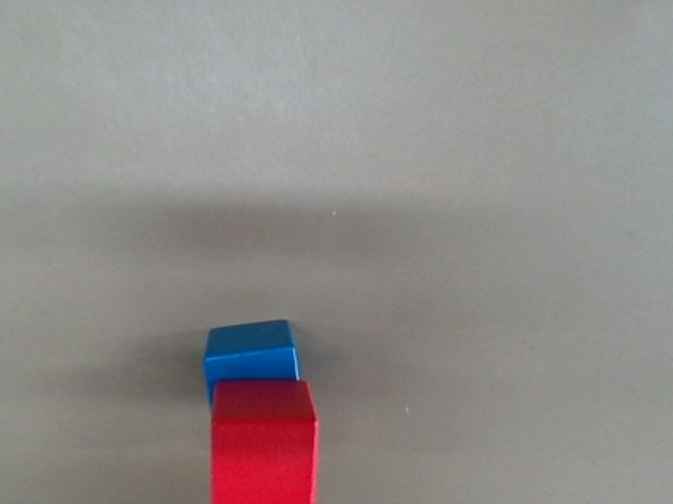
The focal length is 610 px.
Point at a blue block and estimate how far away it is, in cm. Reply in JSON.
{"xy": [245, 350], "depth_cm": 32.4}
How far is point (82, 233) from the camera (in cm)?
34.9
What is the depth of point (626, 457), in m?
0.397
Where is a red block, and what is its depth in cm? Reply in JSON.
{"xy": [265, 426], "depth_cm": 27.8}
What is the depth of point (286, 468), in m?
0.284
